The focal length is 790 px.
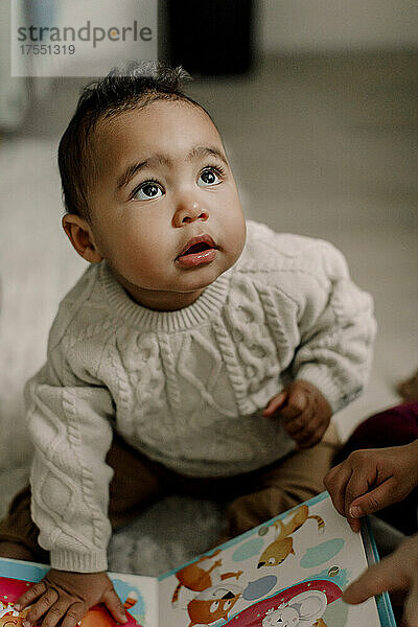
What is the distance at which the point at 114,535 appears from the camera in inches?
25.6

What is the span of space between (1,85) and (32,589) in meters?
0.44

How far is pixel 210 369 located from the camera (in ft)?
1.93

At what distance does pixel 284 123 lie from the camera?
3.69 ft

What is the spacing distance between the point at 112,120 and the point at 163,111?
0.03 meters

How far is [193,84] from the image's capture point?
1.96 feet

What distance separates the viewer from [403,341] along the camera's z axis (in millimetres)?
848

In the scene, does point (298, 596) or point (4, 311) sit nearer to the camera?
point (298, 596)

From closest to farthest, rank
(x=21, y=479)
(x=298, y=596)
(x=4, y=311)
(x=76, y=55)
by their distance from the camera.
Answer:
(x=298, y=596)
(x=76, y=55)
(x=21, y=479)
(x=4, y=311)

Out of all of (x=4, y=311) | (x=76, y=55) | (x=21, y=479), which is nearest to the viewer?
(x=76, y=55)

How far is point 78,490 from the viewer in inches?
22.3

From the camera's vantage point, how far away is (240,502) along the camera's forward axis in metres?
0.64

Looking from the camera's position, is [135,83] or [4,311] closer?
[135,83]

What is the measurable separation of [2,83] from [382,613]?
55 cm

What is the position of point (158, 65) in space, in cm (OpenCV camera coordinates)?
(-3, -17, 53)

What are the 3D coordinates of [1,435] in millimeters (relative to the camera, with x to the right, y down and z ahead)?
(-195, 115, 740)

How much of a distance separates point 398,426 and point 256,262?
16cm

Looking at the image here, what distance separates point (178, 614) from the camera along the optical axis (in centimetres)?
52

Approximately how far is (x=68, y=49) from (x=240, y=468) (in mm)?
360

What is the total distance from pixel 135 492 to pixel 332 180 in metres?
0.56

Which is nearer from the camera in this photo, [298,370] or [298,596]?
[298,596]

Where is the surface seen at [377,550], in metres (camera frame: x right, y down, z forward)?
(0.10, 0.14, 0.45)

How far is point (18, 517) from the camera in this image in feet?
2.12
